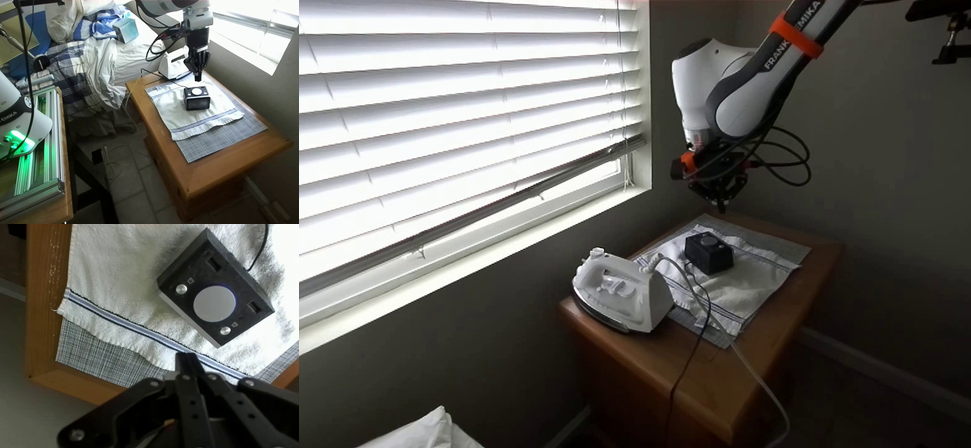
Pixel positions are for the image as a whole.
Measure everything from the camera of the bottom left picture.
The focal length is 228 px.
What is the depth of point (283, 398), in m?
0.106
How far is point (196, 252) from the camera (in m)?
0.199
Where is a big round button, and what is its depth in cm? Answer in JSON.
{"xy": [214, 303], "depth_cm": 21.8}
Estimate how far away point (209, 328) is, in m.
0.239
